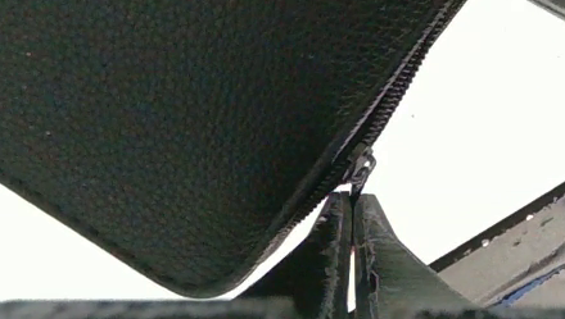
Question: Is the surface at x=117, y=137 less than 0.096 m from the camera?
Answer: No.

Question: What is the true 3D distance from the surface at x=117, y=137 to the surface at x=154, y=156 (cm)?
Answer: I'd say 1.0 cm.

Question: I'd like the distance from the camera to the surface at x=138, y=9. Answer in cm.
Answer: Roughly 13.1 cm from the viewpoint.

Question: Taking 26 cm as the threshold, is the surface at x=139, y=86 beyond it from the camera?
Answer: No.

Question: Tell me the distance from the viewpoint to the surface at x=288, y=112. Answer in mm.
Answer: The surface at x=288, y=112 sits about 130 mm away.

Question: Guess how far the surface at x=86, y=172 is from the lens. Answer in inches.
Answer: It's roughly 5.5 in from the lens.

